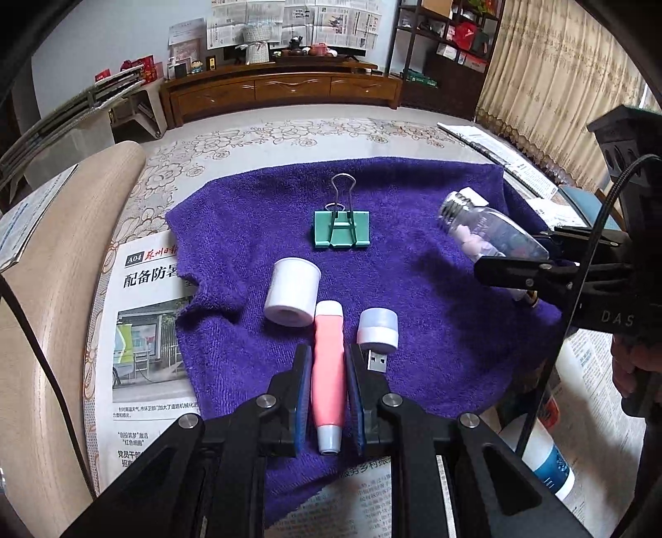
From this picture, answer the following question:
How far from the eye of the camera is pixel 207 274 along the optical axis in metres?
0.121

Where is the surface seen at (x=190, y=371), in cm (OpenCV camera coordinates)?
(-6.6, 4.0, 10.6)

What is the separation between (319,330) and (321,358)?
0.056 feet

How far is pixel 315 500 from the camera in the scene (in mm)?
100

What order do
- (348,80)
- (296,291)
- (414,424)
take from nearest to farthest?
(414,424) < (296,291) < (348,80)

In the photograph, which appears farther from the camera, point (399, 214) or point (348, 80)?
point (348, 80)

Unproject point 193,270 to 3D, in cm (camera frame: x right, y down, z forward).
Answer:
(-7.1, -1.0, 12.3)

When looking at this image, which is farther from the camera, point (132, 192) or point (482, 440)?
point (132, 192)

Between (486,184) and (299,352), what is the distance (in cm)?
29.3

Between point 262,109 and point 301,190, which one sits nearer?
point 301,190

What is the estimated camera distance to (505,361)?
0.146 m

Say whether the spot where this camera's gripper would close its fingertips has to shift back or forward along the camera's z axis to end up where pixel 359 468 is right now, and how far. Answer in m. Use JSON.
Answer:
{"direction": "back", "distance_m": 0.019}

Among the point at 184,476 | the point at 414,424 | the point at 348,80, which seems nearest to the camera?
the point at 184,476

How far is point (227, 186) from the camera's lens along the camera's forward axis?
181 mm

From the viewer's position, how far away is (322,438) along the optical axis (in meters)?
0.094

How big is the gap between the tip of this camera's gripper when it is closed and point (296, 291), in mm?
37

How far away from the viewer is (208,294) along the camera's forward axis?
11.0 centimetres

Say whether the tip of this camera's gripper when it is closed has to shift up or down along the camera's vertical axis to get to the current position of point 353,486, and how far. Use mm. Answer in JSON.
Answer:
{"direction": "down", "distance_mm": 72}

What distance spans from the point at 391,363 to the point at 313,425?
62 mm

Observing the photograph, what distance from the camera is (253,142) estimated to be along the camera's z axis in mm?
298

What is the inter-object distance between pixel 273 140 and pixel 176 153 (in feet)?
0.480

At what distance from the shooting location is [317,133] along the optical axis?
322mm

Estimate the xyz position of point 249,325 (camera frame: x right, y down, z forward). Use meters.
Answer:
(-0.047, 0.022, 0.149)

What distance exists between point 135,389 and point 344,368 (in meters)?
0.135

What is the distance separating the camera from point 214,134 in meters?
0.320

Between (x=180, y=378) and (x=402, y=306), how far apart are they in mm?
151

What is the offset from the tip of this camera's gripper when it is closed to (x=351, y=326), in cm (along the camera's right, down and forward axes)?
(1.5, -1.1, 2.5)
